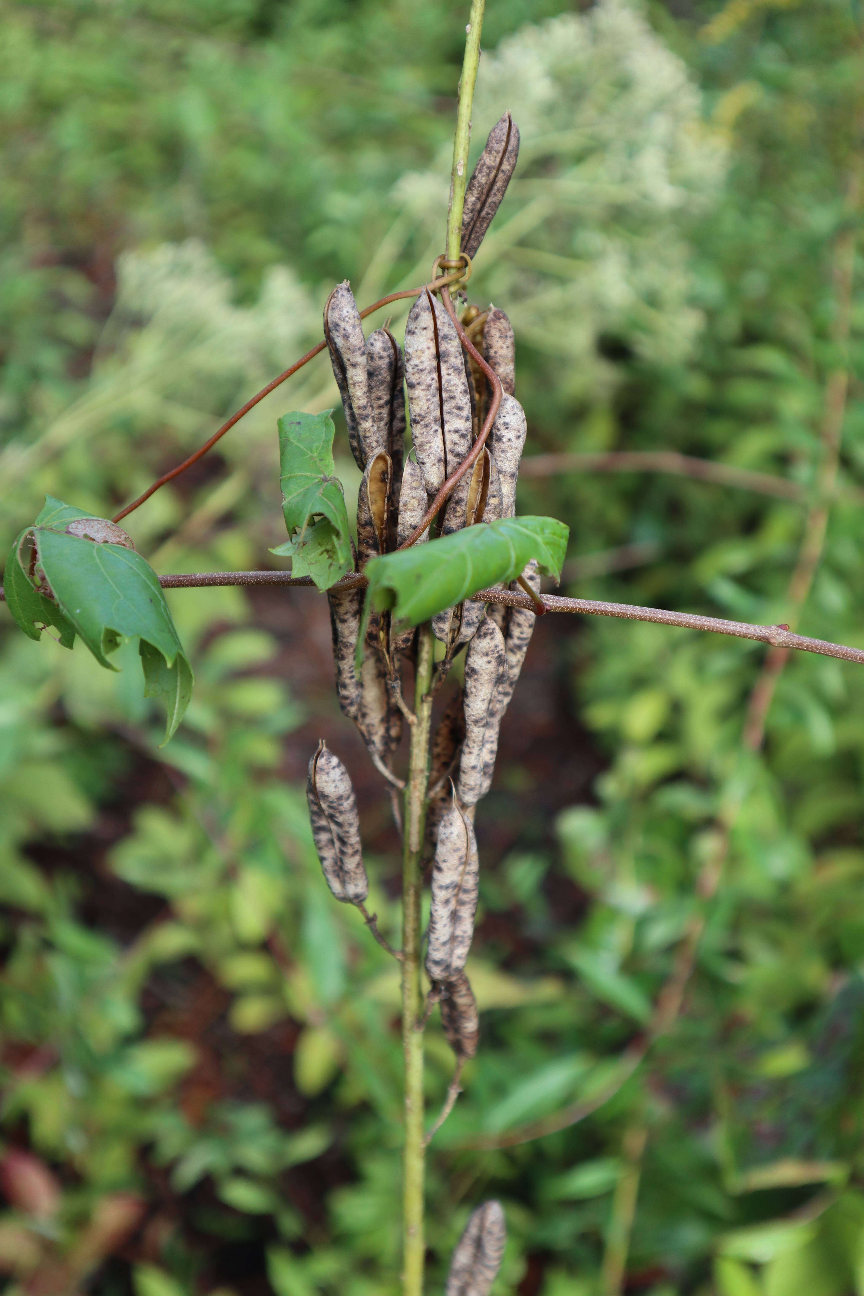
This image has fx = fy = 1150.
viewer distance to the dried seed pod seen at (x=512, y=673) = 9.3 inches
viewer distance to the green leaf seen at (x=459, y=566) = 7.5 inches
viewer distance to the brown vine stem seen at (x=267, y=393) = 8.8 inches
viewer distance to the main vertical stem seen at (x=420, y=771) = 9.2 inches
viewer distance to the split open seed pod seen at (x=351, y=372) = 8.5 inches
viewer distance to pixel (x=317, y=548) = 8.6 inches
